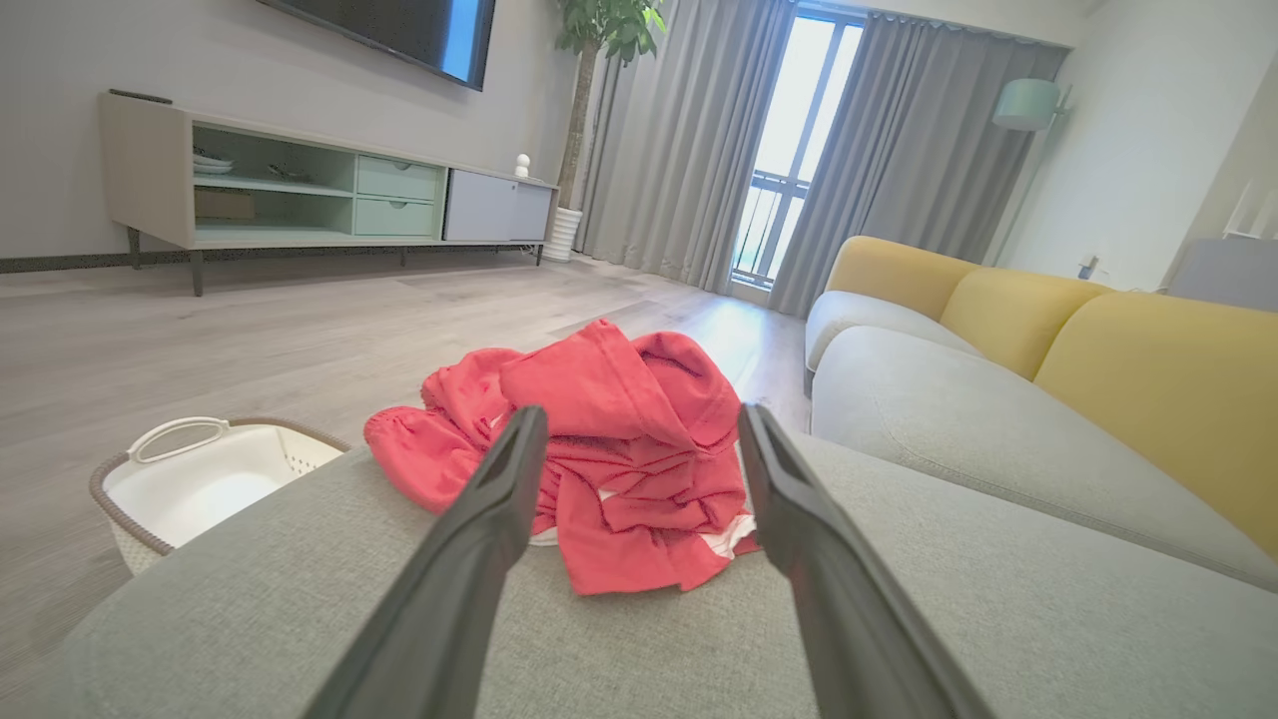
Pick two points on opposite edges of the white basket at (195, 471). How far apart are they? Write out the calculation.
Actual span ~ 23.6 cm
Edges: (110, 521), (283, 420)
Span in pixels = sqrt((283 - 110)**2 + (521 - 420)**2) = 200 px
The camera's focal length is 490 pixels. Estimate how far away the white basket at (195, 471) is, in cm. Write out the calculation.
Distance = focal length * actual span / span in pixels = 490 * 23.6 / 200 = 57.8 cm
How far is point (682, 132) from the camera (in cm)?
365.1
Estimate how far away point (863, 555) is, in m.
0.07
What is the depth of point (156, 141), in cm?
123.1
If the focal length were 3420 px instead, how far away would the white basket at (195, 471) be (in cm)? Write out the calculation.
Distance = focal length * actual span / span in pixels = 3420 * 23.6 / 200 = 403.6 cm
